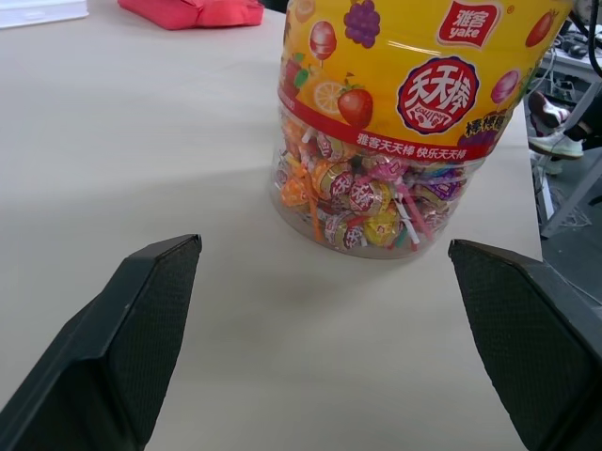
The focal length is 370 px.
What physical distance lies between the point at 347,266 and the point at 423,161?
65 mm

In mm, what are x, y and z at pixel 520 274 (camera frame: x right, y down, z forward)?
(43, 10, 72)

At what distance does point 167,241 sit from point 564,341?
0.08m

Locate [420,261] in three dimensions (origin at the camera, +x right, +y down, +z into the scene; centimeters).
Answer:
(6.6, 2.0, 20.4)

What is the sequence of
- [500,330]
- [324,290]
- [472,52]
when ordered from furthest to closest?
1. [324,290]
2. [472,52]
3. [500,330]

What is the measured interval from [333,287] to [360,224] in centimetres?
3.5

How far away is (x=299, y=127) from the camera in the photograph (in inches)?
6.88

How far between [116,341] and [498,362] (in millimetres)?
75

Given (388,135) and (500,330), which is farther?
(388,135)

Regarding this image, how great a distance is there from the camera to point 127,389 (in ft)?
0.20

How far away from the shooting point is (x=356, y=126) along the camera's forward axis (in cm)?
15.4

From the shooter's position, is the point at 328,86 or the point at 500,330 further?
the point at 328,86

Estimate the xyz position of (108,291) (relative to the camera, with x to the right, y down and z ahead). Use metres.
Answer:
(-0.034, 0.012, 0.066)

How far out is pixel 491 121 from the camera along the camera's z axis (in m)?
0.15

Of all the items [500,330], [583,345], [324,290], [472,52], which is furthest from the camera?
[324,290]

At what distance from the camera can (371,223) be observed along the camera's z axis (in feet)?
0.61

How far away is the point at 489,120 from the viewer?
5.88 inches

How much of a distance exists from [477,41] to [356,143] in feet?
0.19

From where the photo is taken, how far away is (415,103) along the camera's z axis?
14.1 cm

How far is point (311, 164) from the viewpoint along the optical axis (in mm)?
182

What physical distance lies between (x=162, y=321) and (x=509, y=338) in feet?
0.23

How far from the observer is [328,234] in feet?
0.64
